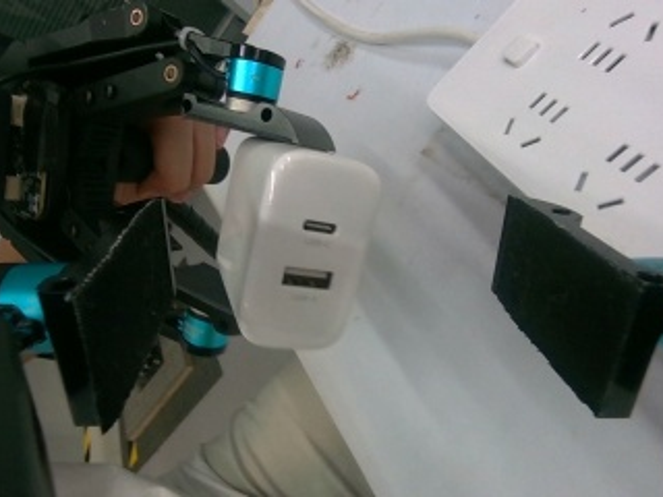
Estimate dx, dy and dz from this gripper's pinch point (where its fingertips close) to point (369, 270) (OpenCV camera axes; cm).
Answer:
(2.1, 0.6, 14.9)

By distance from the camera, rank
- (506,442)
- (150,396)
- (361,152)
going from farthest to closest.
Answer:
(150,396)
(361,152)
(506,442)

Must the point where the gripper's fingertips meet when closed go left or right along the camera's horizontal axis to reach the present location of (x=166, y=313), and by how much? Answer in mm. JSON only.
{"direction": "left", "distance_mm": 40}

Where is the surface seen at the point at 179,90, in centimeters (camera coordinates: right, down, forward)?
(-4.5, -4.7, 13.0)

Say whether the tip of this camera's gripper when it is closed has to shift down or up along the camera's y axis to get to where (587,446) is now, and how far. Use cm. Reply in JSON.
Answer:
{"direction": "down", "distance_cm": 6.4}

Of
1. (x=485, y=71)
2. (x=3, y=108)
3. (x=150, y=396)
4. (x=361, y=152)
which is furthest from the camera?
(x=150, y=396)

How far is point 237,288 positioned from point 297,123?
47 mm

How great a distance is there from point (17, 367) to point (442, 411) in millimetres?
183

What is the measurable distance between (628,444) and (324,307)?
0.126m

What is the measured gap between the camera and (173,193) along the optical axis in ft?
0.697

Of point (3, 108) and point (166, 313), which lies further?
point (3, 108)

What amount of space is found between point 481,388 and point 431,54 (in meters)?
0.204

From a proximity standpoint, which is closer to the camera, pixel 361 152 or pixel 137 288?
pixel 137 288

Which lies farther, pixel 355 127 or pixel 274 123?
pixel 355 127

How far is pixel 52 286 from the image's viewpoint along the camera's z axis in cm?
6.9

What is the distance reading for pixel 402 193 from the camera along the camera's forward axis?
0.266 metres

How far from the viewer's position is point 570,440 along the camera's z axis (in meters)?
0.171

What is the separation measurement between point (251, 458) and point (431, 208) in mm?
308

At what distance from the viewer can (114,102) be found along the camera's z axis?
140 mm

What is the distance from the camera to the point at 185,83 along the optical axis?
129mm

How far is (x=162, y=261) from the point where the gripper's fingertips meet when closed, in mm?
41

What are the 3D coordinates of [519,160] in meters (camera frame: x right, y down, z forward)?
(0.077, -0.036, 0.191)

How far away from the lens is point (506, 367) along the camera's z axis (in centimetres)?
19.4

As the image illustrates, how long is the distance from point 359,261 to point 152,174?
136 millimetres

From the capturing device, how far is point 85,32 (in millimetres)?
139

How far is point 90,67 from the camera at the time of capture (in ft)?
0.474

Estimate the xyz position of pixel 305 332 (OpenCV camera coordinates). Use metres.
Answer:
(-0.007, 0.020, 0.110)
